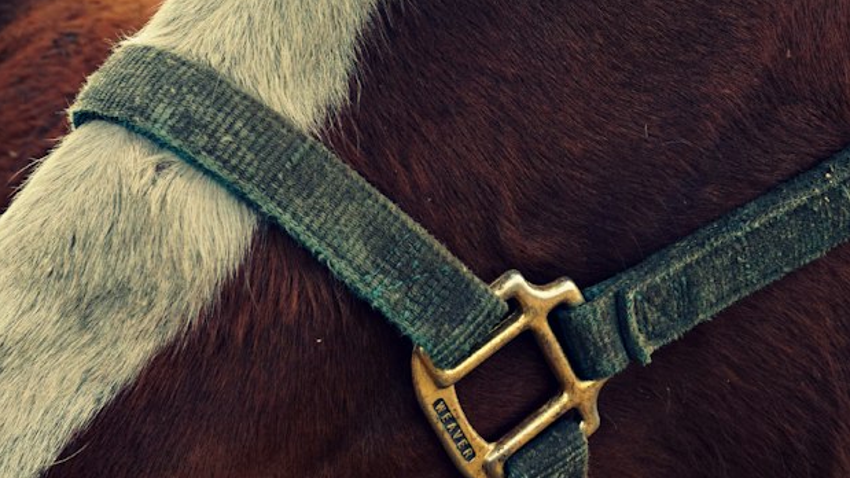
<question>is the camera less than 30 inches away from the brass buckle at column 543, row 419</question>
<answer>yes</answer>
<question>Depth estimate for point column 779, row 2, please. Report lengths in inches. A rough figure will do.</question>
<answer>16 inches or so.</answer>
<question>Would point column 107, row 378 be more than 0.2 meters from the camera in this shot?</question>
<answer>yes</answer>
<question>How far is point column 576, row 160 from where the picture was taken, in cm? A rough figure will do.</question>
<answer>Maybe 39 centimeters.</answer>
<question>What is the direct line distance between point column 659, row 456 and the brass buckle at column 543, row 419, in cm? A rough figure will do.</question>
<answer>It's about 5 centimeters.</answer>
